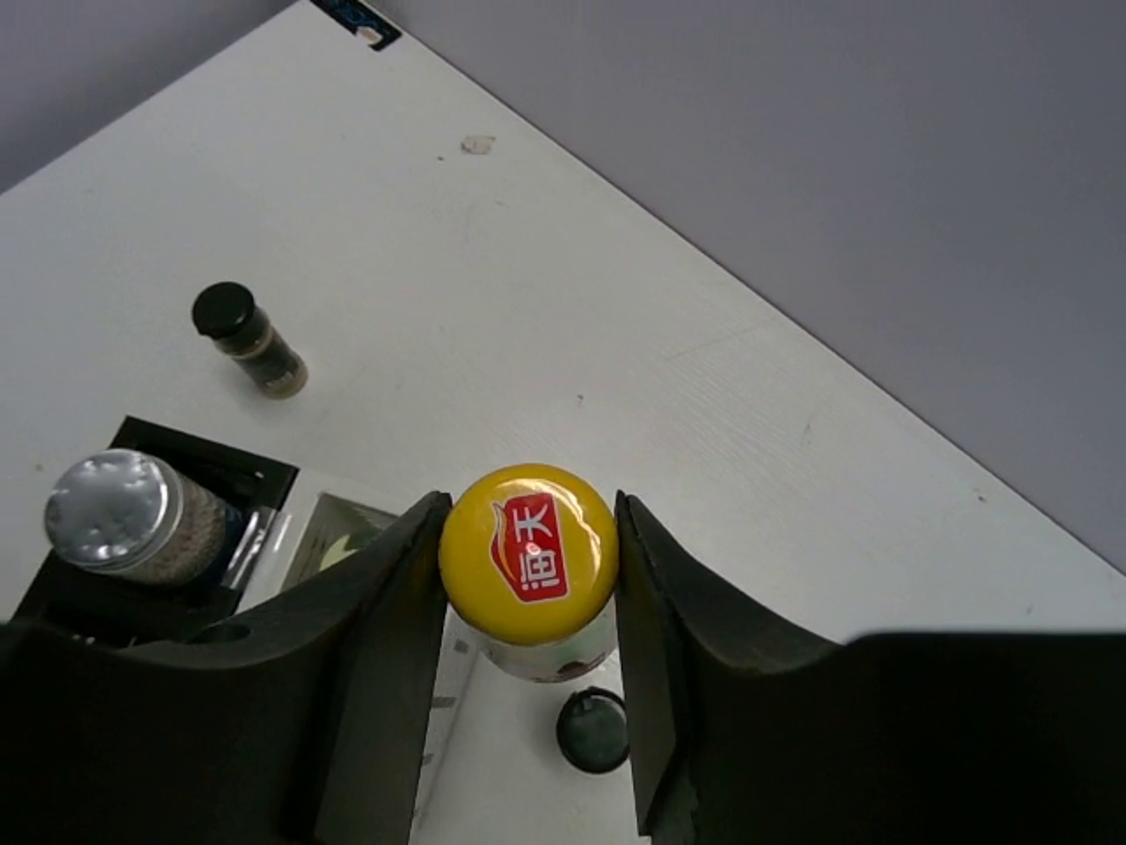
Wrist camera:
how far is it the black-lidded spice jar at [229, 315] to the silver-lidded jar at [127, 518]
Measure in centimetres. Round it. Around 17 centimetres
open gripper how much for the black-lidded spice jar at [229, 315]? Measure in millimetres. Around 34 millimetres
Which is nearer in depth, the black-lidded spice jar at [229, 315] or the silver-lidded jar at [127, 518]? The silver-lidded jar
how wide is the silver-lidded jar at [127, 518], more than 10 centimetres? No
